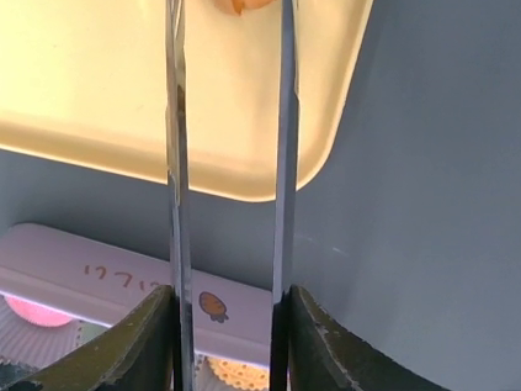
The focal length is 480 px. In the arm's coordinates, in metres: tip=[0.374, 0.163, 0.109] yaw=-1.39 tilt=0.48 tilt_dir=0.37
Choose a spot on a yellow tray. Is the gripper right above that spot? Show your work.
Yellow tray: pixel (10, 40)
Going straight down, the gripper lands at: (252, 203)
Offset right in the picture ≈ -0.110 m
Offset up in the picture ≈ 0.071 m
Picture right, in the arm's axes = (cos(yaw), sin(yaw)) = (cos(-1.39), sin(-1.39)) = (0.180, -0.984)
Picture up, in the arm's axes = (-sin(yaw), cos(yaw)) = (0.984, 0.180)
Move = offset right · picture right + offset up · picture up = -0.110 · (0.180, -0.984) + 0.071 · (0.984, 0.180) = (0.050, 0.121) m
New position = tip + move = (0.374, 0.163) + (0.050, 0.121) = (0.424, 0.284) m
Distance to move = √(0.050² + 0.121²) = 0.131 m
Lined up (within 0.02 m)? 0.131 ≥ 0.02, so no
